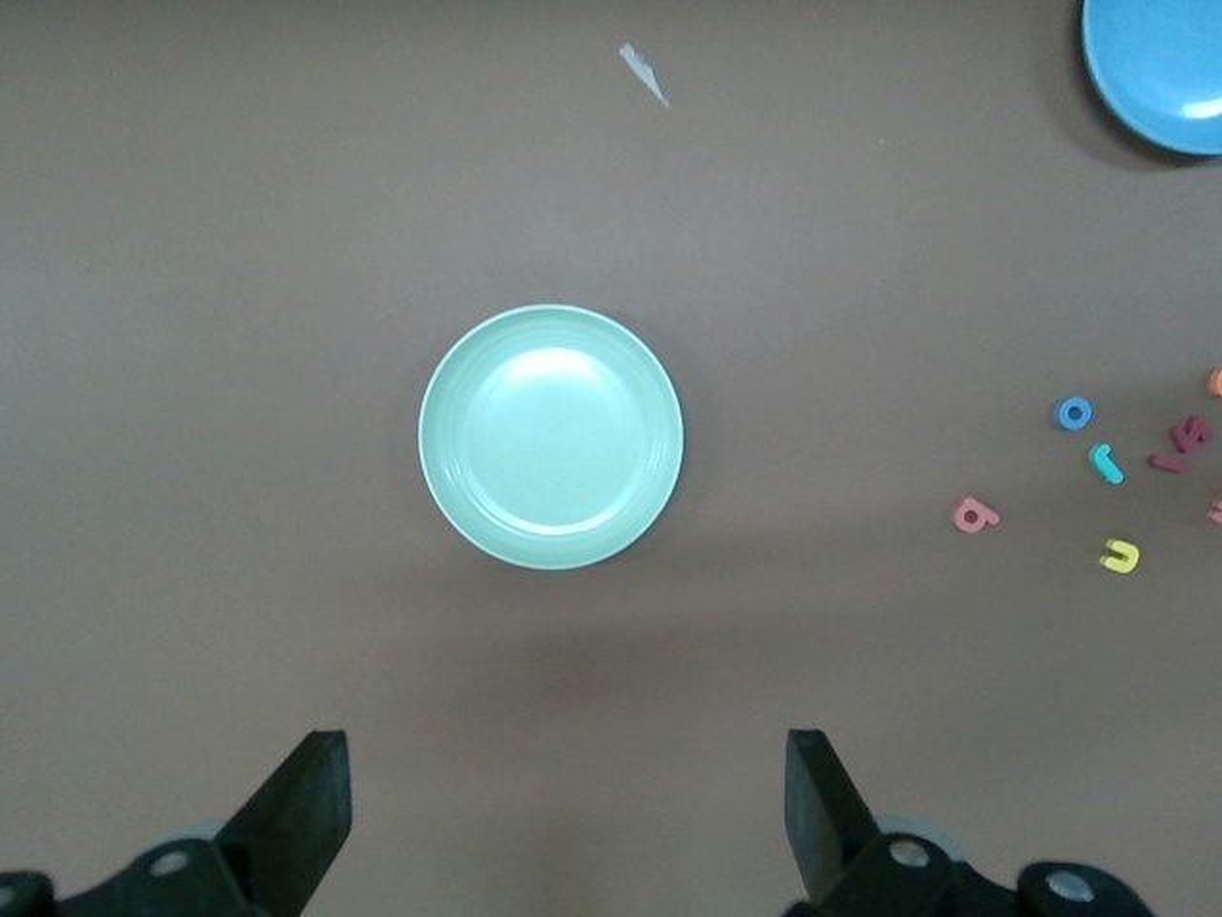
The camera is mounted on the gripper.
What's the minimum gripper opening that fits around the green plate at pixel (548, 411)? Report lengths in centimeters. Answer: 19.7
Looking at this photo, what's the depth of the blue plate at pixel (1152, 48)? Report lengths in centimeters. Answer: 53.7
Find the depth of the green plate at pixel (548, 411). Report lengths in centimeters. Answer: 56.6
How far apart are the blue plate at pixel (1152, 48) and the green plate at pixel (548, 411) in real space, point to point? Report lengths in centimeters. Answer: 51.6
